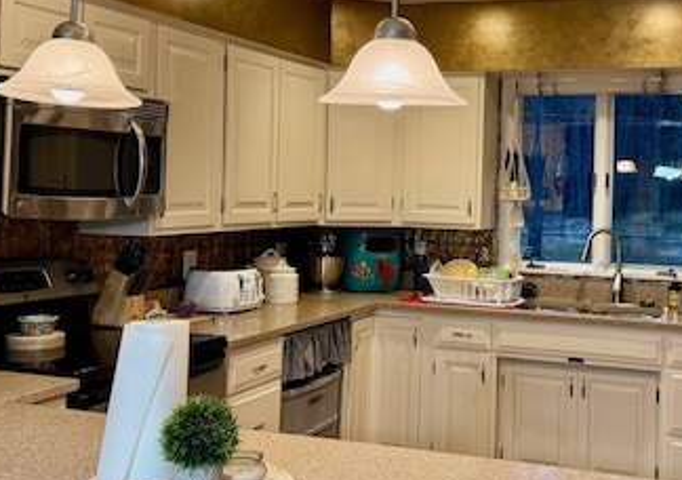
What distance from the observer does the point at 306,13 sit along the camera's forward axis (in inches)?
170

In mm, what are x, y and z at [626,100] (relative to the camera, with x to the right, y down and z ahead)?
(1449, -708, 4530)

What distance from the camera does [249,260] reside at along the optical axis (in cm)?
453

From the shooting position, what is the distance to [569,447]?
4.16 meters

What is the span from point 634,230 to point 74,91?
11.1 ft

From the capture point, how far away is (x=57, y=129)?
286cm

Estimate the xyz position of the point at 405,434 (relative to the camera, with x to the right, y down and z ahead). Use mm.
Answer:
(308, 905, 4405)

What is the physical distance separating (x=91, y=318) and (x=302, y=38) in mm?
1675

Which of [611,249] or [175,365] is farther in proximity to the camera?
[611,249]

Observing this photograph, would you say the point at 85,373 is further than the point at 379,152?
No

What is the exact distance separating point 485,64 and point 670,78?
0.93 metres

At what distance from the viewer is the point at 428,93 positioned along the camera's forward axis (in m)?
1.73

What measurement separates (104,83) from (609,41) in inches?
117

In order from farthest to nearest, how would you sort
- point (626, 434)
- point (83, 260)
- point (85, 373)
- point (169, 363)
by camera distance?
point (626, 434)
point (83, 260)
point (85, 373)
point (169, 363)

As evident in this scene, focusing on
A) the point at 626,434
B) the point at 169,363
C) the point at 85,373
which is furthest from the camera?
the point at 626,434

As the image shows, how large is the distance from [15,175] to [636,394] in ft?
8.85

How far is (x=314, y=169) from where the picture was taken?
442cm

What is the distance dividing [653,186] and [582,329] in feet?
3.12

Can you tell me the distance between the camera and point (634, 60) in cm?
412

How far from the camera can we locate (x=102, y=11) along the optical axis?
9.90 ft

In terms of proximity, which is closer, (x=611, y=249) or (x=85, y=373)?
(x=85, y=373)

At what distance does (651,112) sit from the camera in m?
4.47

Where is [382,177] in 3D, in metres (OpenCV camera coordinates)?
(0.21, -0.31, 4.57)
